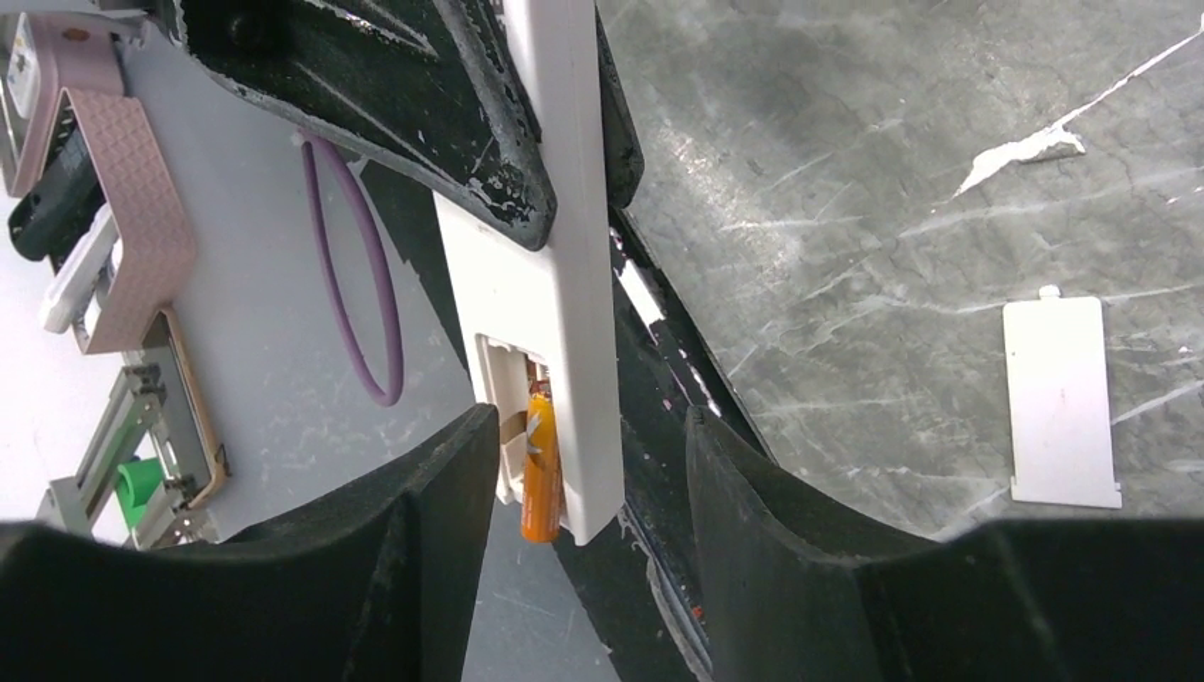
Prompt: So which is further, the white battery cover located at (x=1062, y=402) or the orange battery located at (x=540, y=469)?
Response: the white battery cover

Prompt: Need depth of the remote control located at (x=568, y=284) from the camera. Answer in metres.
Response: about 0.127m

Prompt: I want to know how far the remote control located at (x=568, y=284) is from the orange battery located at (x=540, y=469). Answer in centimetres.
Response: about 5.3cm

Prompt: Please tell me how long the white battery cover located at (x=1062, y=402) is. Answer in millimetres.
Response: about 65mm

